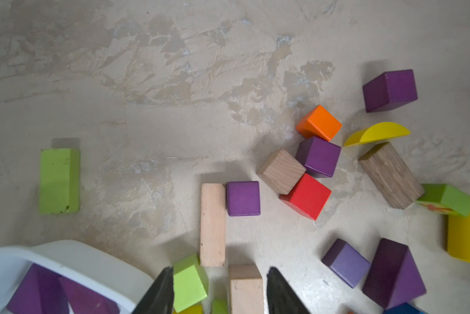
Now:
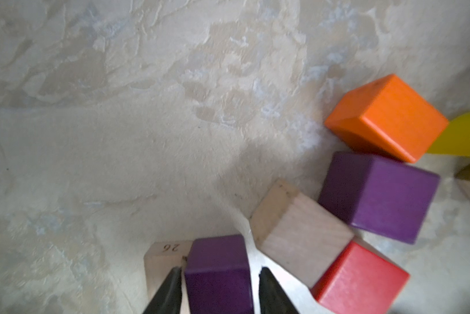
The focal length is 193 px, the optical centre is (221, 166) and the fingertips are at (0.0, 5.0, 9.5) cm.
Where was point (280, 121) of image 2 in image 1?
[273, 124]
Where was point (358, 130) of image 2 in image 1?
[307, 126]
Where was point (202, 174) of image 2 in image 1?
[233, 147]
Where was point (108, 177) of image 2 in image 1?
[183, 144]
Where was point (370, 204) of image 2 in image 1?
[312, 157]
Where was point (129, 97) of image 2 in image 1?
[200, 105]
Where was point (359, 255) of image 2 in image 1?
[308, 179]
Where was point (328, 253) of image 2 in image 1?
[294, 177]
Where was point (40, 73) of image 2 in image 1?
[156, 89]
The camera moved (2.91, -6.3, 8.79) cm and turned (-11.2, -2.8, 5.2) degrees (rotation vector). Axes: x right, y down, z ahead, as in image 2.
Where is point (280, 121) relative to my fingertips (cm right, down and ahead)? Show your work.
In image 1: (273, 124)
Lens distortion: small
Corrected for the turn = (273, 124) rotated by (11.2, 2.8, -5.2) degrees = (281, 76)
Parallax in y = 76 - 121 = -45 px
Pixels from centre = 76 - 166 = -90 px
Depth = (focal length * move down - pixels from centre * move ahead) / parallax = (193 * (-6.3) - (-90) * 8.79) / (-45) = (-1215.9 - (-791.1)) / (-45) = -424.8 / (-45) = 9.4 cm
Right of the camera = (x - centre x) * depth / focal length = (280 - 221) * 9.4 / 193 = 2.9 cm
Down from the camera = (y - centre y) * depth / focal length = (121 - 166) * 9.4 / 193 = -2.2 cm
From the fingertips = (right, down, depth) - fingertips = (2.9, -2.2, 9.4) - (0.0, 5.0, 9.5) = (2.9, -7.2, -0.1) cm
Would closing now pinch that exact spot? no
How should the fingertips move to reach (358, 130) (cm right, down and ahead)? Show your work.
In image 1: (307, 126)
Lens distortion: small
Corrected for the turn = (307, 126) rotated by (11.2, 2.8, -5.2) degrees = (319, 74)
Parallax in y = 74 - 130 = -56 px
Pixels from centre = 74 - 166 = -92 px
Depth = (focal length * move down - pixels from centre * move ahead) / parallax = (193 * (-6.3) - (-92) * 8.79) / (-56) = (-1215.9 - (-808.68)) / (-56) = -407.22 / (-56) = 7.3 cm
Right of the camera = (x - centre x) * depth / focal length = (358 - 221) * 7.3 / 193 = 5.2 cm
Down from the camera = (y - centre y) * depth / focal length = (130 - 166) * 7.3 / 193 = -1.4 cm
From the fingertips = (right, down, depth) - fingertips = (5.2, -1.4, 7.3) - (0.0, 5.0, 9.5) = (5.2, -6.4, -2.2) cm
Would closing now pinch that exact spot? no
